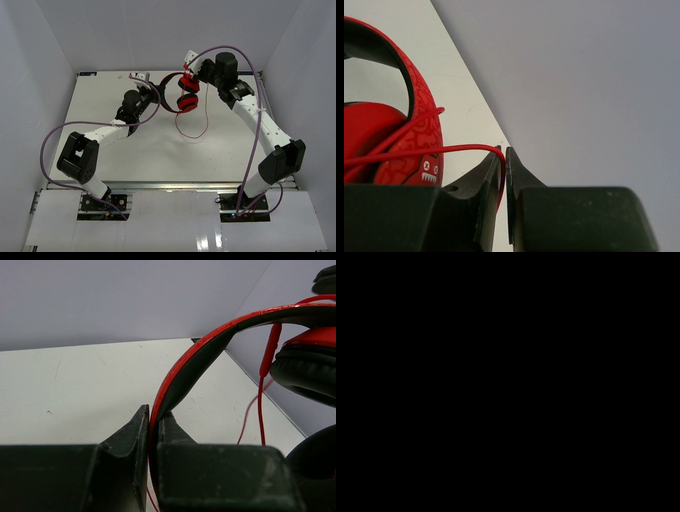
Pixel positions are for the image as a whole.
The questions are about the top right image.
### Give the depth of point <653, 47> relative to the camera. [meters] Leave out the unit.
0.339

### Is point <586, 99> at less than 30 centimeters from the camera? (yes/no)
no

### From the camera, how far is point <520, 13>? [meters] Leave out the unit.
0.438

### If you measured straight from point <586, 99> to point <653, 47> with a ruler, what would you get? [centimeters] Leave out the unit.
14.7

